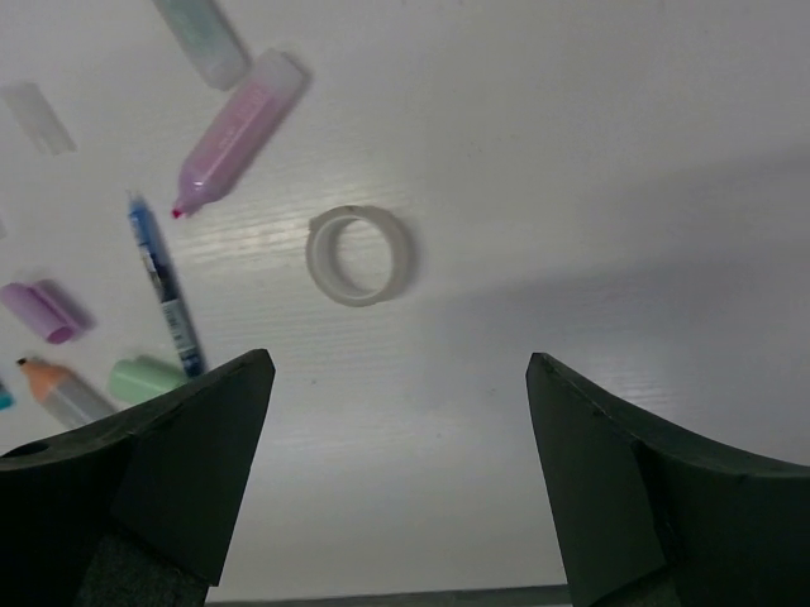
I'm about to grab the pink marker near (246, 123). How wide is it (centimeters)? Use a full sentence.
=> The width across the pink marker near (246, 123) works out to 2.5cm.
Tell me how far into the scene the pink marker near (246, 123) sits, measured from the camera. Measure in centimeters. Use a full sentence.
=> In this image, the depth of the pink marker near (246, 123) is roughly 25.1cm.
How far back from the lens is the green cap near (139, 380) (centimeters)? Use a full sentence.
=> The camera is separated from the green cap near (139, 380) by 28.0cm.
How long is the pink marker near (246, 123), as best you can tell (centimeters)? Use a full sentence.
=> The overall length of the pink marker near (246, 123) works out to 10.3cm.
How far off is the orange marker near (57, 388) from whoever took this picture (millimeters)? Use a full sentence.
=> The camera sees the orange marker near (57, 388) at a depth of 294mm.
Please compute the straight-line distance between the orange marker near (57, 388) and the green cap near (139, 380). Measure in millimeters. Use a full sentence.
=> The distance separating the orange marker near (57, 388) and the green cap near (139, 380) is roughly 60mm.
